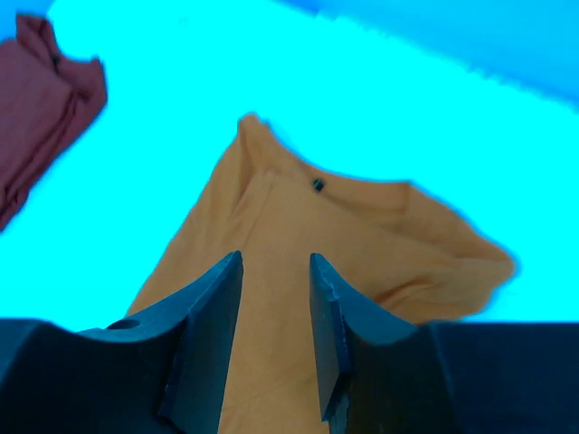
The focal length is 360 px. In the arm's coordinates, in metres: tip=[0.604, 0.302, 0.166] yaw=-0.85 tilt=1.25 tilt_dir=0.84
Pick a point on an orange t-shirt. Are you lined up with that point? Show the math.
Orange t-shirt: pixel (362, 236)
Going straight down, the gripper lands at: (340, 300)
Offset right in the picture ≈ 0.021 m
Offset up in the picture ≈ 0.044 m
Picture right, in the arm's axes = (cos(yaw), sin(yaw)) = (cos(-0.85), sin(-0.85)) = (0.660, -0.751)
Picture up, in the arm's axes = (-sin(yaw), cos(yaw)) = (0.751, 0.660)
Move = offset right × picture right + offset up × picture up = 0.021 × (0.660, -0.751) + 0.044 × (0.751, 0.660) = (0.047, 0.013) m
Goal = tip + move = (0.604, 0.302) + (0.047, 0.013) = (0.651, 0.315) m
Distance to move = √(0.047² + 0.013²) = 0.049 m
Lined up (within 0.02 m)? 0.049 ≥ 0.02, so no
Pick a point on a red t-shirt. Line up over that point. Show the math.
Red t-shirt: pixel (41, 100)
Going straight down, the gripper lands at: (340, 300)
Offset right in the picture ≈ -0.348 m
Offset up in the picture ≈ 0.246 m
Picture right, in the arm's axes = (cos(yaw), sin(yaw)) = (cos(-0.85), sin(-0.85)) = (0.660, -0.751)
Picture up, in the arm's axes = (-sin(yaw), cos(yaw)) = (0.751, 0.660)
Move = offset right × picture right + offset up × picture up = -0.348 × (0.660, -0.751) + 0.246 × (0.751, 0.660) = (-0.045, 0.424) m
Goal = tip + move = (0.604, 0.302) + (-0.045, 0.424) = (0.559, 0.726) m
Distance to move = √((-0.045)² + 0.424²) = 0.426 m
Already lined up (within 0.02 m)? 0.426 ≥ 0.02, so no
